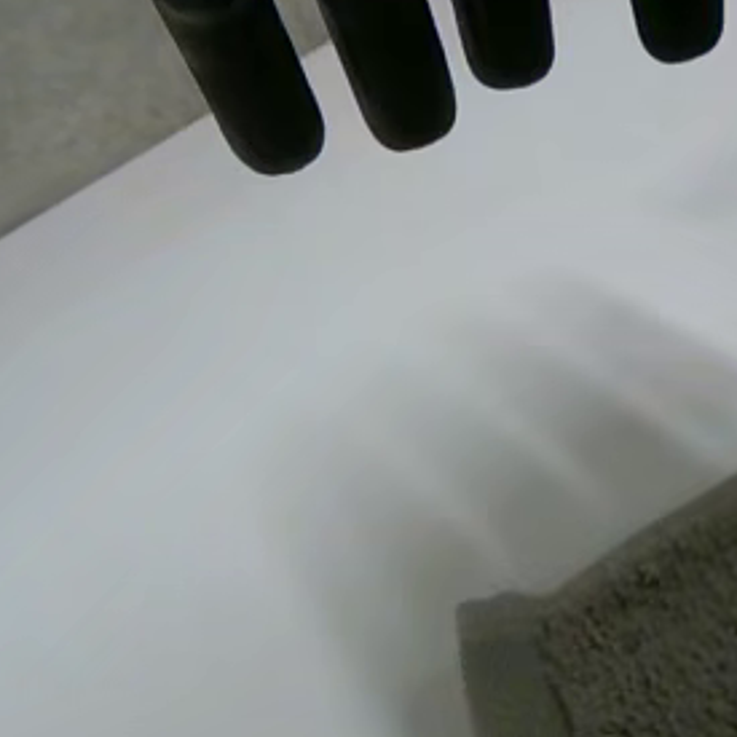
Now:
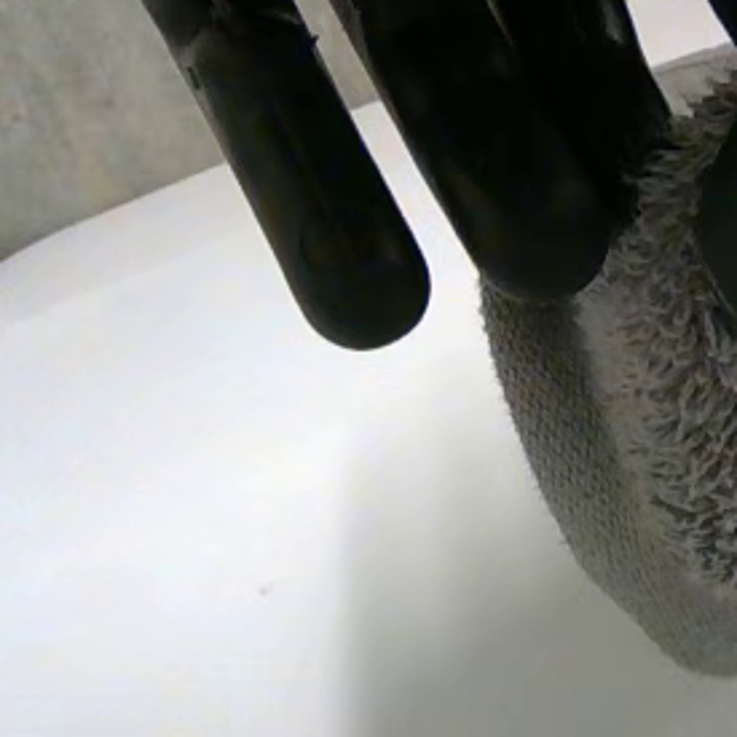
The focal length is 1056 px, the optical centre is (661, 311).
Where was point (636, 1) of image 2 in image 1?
[89, 193]
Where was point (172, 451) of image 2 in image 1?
out of view
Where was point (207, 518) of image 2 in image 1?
out of view
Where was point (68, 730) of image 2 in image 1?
out of view
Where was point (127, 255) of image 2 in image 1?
out of view
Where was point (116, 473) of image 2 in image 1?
out of view
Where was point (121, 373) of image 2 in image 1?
out of view
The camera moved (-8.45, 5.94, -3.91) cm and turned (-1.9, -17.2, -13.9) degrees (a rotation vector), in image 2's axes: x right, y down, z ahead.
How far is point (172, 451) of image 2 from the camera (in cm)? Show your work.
Same point in image 1: out of view, so can't triangulate
Depth by eye: about 32.4 cm
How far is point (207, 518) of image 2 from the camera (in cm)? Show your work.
Same point in image 1: out of view, so can't triangulate
Depth by eye: about 28.2 cm
